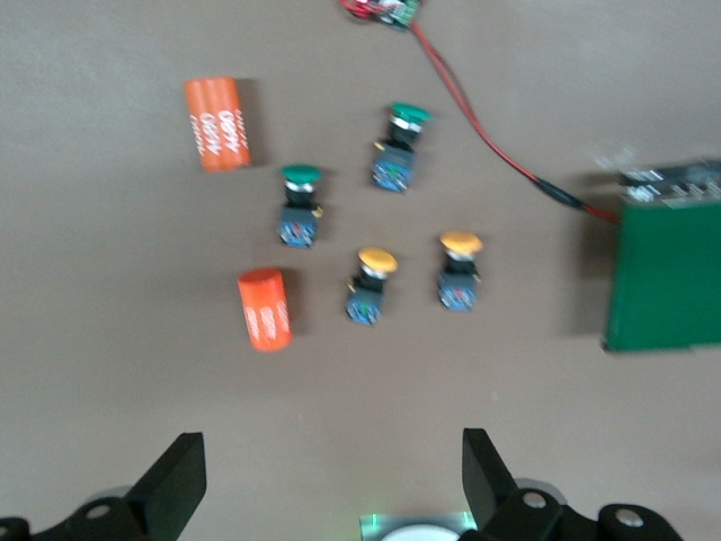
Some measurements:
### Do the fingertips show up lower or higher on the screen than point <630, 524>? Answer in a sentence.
The fingertips are higher in the 2D image.

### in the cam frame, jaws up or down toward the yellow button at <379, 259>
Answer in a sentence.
In my own camera frame, to point at the yellow button at <379, 259> I have to go up.

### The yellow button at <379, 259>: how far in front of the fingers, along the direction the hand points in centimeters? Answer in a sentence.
The approach depth from the fingertips to the yellow button at <379, 259> is about 29.7 cm.

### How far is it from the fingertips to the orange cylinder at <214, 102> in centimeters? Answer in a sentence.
The distance from the fingertips to the orange cylinder at <214, 102> is 33.4 cm.

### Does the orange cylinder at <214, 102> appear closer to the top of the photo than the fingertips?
Yes.

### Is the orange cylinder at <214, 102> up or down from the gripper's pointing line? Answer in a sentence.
For pointing at the orange cylinder at <214, 102>, the required vertical shift in the tool frame is up.

